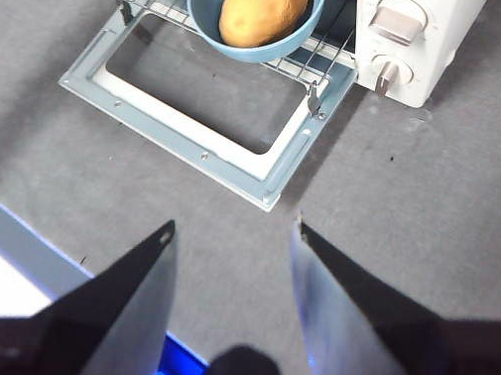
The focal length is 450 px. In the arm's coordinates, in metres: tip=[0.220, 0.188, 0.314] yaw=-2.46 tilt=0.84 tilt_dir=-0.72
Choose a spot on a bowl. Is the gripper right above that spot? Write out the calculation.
Bowl: pixel (207, 3)
Going straight down, the gripper lands at: (293, 320)
Error right in the picture ~ -0.060 m
Error up in the picture ~ 0.265 m
Picture right, in the arm's axes = (cos(yaw), sin(yaw)) = (cos(-2.46), sin(-2.46)) = (-0.777, -0.630)
Picture up, in the arm's axes = (-sin(yaw), cos(yaw)) = (0.630, -0.777)
Move = error right * picture right + error up * picture up = -0.060 * (-0.777, -0.630) + 0.265 * (0.630, -0.777) = (0.214, -0.168) m
New position = tip + move = (0.220, 0.188) + (0.214, -0.168) = (0.434, 0.020) m
Distance to move = sqrt(0.214**2 + (-0.168)**2) = 0.272 m
Lined up (within 0.02 m)? 0.272 >= 0.02, so no
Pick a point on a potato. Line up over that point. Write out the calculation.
Potato: pixel (265, 1)
Going straight down, the gripper lands at: (293, 320)
Error right in the picture ~ -0.003 m
Error up in the picture ~ 0.237 m
Picture right, in the arm's axes = (cos(yaw), sin(yaw)) = (cos(-2.46), sin(-2.46)) = (-0.777, -0.630)
Picture up, in the arm's axes = (-sin(yaw), cos(yaw)) = (0.630, -0.777)
Move = error right * picture right + error up * picture up = -0.003 * (-0.777, -0.630) + 0.237 * (0.630, -0.777) = (0.152, -0.182) m
New position = tip + move = (0.220, 0.188) + (0.152, -0.182) = (0.372, 0.006) m
Distance to move = sqrt(0.152**2 + (-0.182)**2) = 0.237 m
Already lined up (within 0.02 m)? 0.237 >= 0.02, so no
